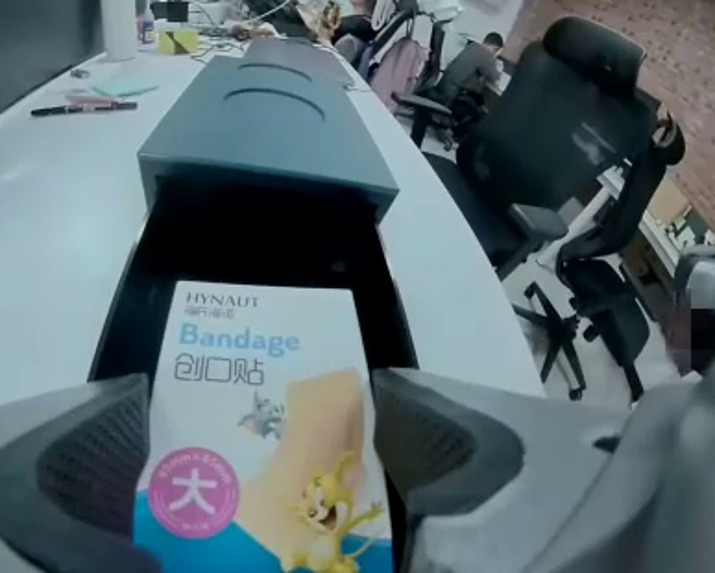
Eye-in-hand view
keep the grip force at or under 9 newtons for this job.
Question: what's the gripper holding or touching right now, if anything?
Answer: a box of bandages

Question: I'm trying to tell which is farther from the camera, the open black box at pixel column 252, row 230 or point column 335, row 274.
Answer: I think point column 335, row 274.

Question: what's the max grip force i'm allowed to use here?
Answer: the grip force limit is 9 newtons.

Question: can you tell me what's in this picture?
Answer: a gripper has a bandage box between its jaws at an open drawer on a white desk, with office chairs and a person sitting in the background.

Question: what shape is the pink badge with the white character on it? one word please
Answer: round

